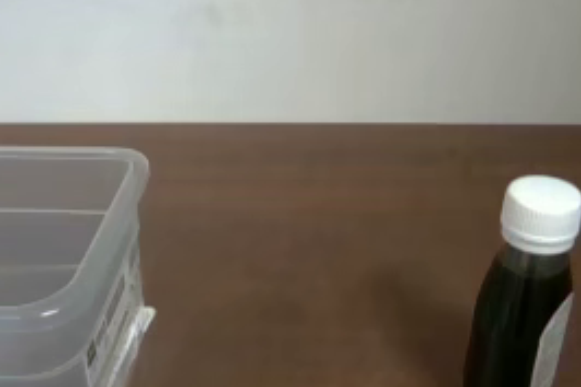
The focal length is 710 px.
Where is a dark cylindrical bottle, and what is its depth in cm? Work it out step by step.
Position in the image: (527, 285)
Edge pixels: (481, 292), (568, 314)
Size in pixels = sqrt((568 - 481)^2 + (314 - 292)^2) = 90 px
True size ≈ 3.7 cm
Depth = focal length * true size / size in pixels = 710 * 3.7 / 90 = 29.2 cm
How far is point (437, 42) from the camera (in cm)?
59.5
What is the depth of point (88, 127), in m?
0.633
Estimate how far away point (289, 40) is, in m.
0.602
